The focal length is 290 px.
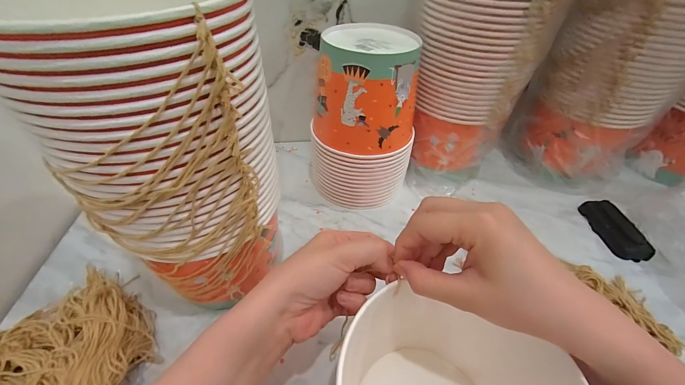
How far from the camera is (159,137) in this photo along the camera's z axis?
0.172 m

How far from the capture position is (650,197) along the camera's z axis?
42.9 cm

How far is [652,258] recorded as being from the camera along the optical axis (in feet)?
1.362

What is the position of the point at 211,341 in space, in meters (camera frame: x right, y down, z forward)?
(-0.089, 0.102, 0.197)

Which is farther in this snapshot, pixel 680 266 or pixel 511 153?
pixel 511 153

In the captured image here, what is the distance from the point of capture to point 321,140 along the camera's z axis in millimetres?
427

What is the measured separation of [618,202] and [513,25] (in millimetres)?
334

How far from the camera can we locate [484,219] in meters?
0.187

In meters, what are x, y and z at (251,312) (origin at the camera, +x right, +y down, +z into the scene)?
(-0.064, 0.084, 0.203)

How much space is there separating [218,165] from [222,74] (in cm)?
6.1

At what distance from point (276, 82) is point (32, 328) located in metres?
0.457

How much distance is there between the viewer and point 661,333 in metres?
0.315

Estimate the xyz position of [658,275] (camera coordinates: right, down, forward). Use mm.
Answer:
(436, 114, 400)

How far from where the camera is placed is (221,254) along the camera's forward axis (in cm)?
26.1

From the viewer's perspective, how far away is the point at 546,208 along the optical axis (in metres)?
0.490

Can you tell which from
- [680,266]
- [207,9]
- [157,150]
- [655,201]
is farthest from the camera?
[655,201]

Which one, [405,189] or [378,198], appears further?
[405,189]

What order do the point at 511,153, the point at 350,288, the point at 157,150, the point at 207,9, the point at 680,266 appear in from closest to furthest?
the point at 207,9
the point at 157,150
the point at 350,288
the point at 680,266
the point at 511,153

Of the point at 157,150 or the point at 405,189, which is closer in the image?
the point at 157,150

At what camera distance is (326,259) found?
8.36 inches

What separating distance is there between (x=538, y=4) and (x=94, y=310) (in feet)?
1.910

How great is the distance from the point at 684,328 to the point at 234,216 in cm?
53.6

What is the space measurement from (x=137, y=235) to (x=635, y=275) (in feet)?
1.977
